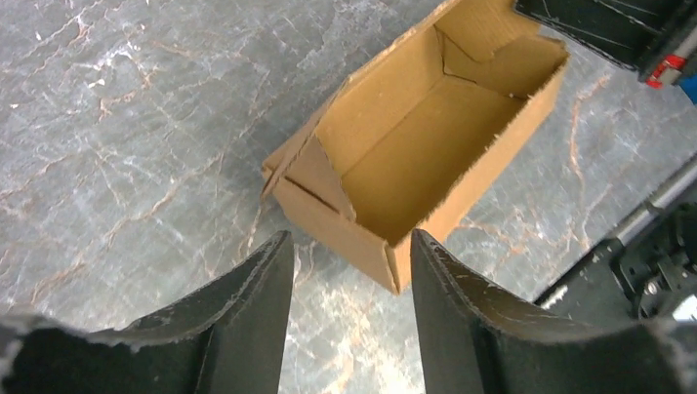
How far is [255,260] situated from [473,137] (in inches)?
8.71

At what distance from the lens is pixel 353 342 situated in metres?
0.28

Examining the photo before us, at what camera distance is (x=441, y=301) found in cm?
9.7

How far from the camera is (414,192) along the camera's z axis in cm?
28.0

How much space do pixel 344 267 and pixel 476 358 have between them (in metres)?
0.22

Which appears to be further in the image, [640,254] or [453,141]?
[640,254]

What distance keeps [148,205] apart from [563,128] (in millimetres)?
344

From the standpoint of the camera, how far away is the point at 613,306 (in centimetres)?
35.8

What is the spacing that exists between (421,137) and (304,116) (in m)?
0.09

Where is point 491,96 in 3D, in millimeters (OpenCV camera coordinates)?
(107, -75, 311)

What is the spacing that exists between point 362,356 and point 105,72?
0.806ft

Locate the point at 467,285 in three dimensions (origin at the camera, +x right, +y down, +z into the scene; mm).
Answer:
(27, 20, 94)

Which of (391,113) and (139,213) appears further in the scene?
(391,113)

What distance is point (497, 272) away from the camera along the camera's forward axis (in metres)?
0.33

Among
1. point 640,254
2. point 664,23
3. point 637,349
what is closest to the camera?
point 637,349

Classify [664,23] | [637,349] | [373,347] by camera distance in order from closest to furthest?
[637,349] < [664,23] < [373,347]

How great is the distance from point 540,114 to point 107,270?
28.8 cm

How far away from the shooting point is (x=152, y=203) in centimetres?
25.9

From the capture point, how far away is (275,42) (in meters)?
0.30

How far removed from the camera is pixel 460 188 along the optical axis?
219mm

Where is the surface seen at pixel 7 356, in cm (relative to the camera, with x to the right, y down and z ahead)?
(-2.6, 1.2, 3.3)

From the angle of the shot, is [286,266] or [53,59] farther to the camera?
[53,59]

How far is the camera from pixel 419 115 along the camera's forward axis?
1.050 ft
